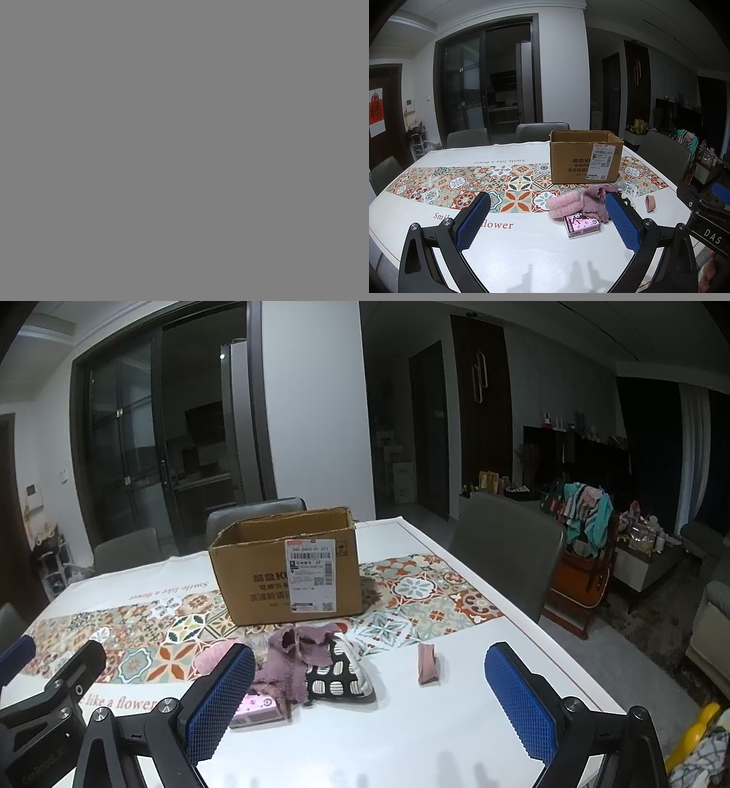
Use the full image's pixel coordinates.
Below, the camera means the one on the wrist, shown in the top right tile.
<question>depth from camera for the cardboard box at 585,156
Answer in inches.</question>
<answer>around 16.1 in</answer>
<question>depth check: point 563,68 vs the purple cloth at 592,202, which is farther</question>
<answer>point 563,68</answer>
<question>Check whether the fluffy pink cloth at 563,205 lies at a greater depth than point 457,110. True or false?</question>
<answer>false</answer>
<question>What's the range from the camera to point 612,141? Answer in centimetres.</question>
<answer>around 47.6 cm</answer>
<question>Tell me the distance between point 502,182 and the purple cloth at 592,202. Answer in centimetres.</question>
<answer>around 32.2 cm</answer>
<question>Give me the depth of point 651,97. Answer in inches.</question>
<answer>around 85.9 in</answer>
